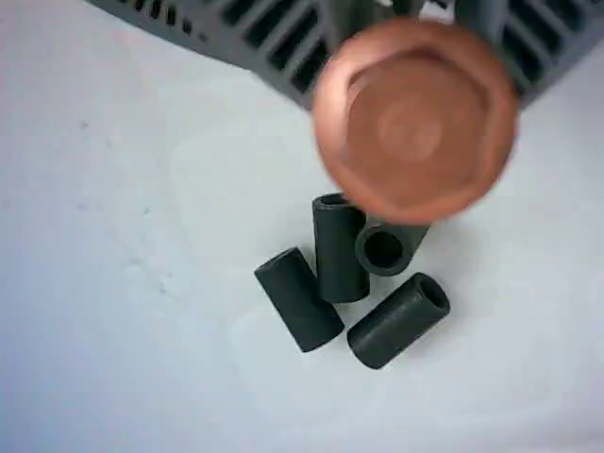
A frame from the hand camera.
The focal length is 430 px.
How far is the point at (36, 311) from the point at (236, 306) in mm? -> 122 mm
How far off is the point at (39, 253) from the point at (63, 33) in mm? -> 150 mm
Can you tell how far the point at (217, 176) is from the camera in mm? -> 300 mm
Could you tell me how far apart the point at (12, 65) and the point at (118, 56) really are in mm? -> 72 mm
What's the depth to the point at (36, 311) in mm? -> 263 mm
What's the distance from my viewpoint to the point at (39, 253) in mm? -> 276 mm
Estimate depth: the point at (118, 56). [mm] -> 296 mm
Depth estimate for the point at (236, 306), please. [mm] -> 287 mm
